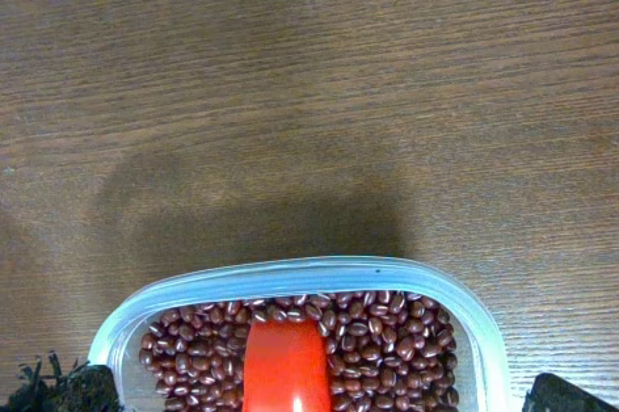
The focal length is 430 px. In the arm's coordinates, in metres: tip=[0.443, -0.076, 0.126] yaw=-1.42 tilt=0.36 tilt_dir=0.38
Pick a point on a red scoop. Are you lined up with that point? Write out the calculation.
Red scoop: pixel (287, 381)
Spot straight below the gripper: (343, 306)
Error right in the image ≈ -0.021 m
Error up in the image ≈ -0.028 m
Image right, in the arm's axes = (cos(yaw), sin(yaw)) = (cos(-1.42), sin(-1.42)) = (0.150, -0.989)
Image up, in the arm's axes = (-sin(yaw), cos(yaw)) = (0.989, 0.150)
Move = error right * image right + error up * image up = -0.021 * (0.150, -0.989) + (-0.028) * (0.989, 0.150) = (-0.031, 0.017) m
Goal = tip + move = (0.443, -0.076) + (-0.031, 0.017) = (0.412, -0.059) m
Distance to move = sqrt((-0.031)^2 + 0.017^2) = 0.035 m
Lined up (within 0.02 m)? 0.035 >= 0.02, so no
